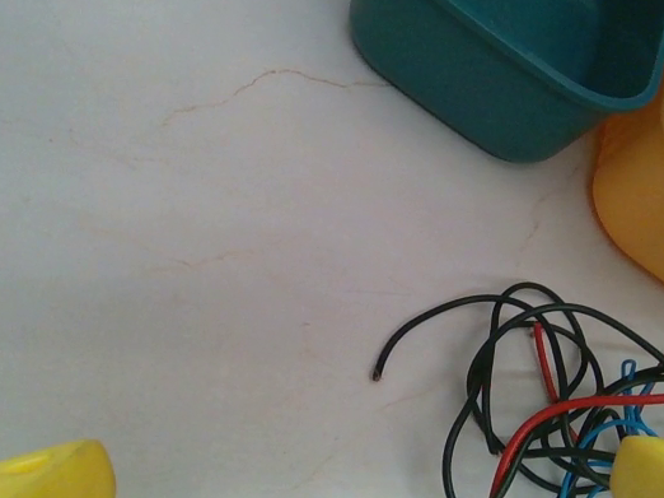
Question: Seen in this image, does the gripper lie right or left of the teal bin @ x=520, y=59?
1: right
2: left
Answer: 2

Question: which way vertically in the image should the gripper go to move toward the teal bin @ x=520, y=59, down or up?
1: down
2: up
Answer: 2

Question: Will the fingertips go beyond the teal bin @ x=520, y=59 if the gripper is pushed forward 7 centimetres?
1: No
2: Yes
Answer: 1

